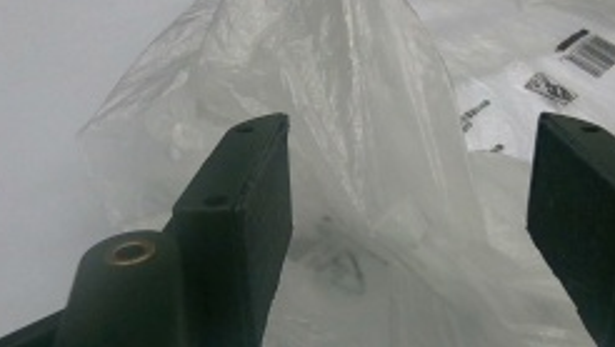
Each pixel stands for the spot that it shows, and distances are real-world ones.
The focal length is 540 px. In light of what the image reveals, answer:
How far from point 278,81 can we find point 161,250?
6.0 centimetres

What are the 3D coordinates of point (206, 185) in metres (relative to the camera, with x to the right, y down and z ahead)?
(-0.015, 0.002, 0.084)

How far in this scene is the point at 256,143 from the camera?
97 millimetres

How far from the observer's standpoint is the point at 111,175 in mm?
171

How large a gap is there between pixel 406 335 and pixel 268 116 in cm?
5.9

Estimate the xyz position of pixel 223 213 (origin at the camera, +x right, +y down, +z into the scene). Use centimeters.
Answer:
(-1.1, 0.6, 7.7)

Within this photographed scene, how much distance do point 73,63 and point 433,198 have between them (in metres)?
0.178

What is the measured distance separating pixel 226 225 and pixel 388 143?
2.42 inches

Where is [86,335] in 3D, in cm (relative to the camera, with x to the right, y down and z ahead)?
(-2.4, 1.8, 6.4)

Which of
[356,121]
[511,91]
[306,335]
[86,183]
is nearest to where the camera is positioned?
[356,121]

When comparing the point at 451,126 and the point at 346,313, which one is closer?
the point at 451,126

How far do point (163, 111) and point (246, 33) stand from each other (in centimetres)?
4.7

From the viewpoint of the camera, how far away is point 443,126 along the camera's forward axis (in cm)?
12.9

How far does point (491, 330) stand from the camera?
0.113 m

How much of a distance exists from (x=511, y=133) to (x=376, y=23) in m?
0.114

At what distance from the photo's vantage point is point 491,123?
22.3 cm

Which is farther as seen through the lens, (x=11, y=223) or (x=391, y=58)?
(x=11, y=223)

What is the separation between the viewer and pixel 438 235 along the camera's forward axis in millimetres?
118

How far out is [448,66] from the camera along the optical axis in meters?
0.249

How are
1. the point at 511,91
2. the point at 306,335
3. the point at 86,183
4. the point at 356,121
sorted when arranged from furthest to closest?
the point at 511,91, the point at 86,183, the point at 306,335, the point at 356,121

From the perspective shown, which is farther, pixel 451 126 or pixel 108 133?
pixel 108 133

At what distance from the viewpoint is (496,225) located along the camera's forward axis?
0.130 meters

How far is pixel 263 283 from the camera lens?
0.288 feet
